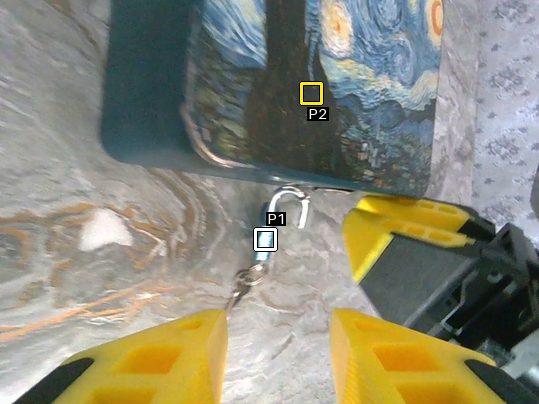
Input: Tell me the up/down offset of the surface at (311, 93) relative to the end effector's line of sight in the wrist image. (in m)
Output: Up: 0.056 m.
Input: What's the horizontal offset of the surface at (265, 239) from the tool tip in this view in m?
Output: Left: 0.008 m.
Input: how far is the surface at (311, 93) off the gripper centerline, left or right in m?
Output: Right: 0.012 m.
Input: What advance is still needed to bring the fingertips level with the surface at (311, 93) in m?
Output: 0.055 m.
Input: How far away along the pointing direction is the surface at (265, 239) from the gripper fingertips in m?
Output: 0.109 m.
